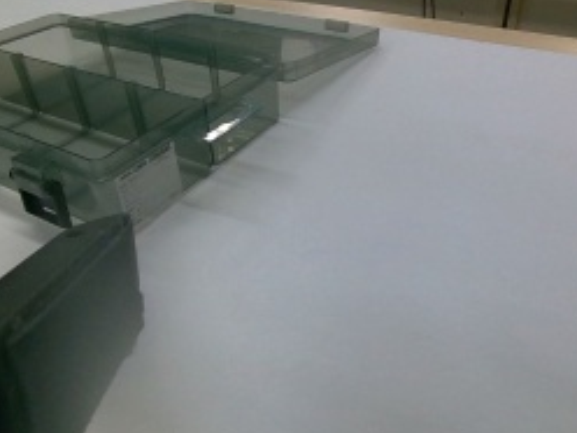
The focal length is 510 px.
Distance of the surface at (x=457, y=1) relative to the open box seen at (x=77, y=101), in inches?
54.1

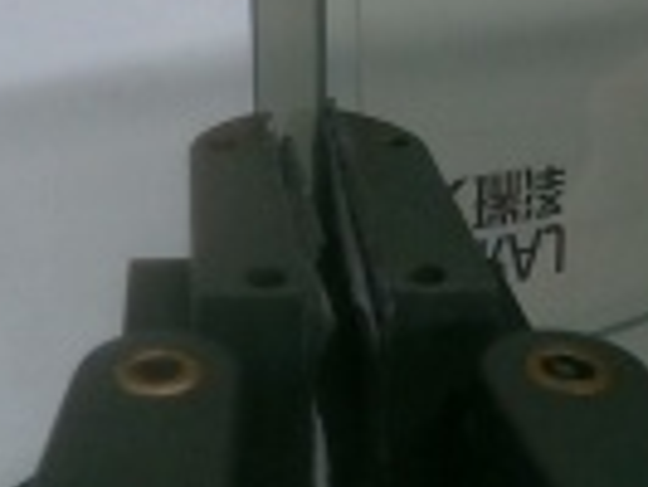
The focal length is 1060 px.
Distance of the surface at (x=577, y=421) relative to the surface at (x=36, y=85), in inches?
4.9

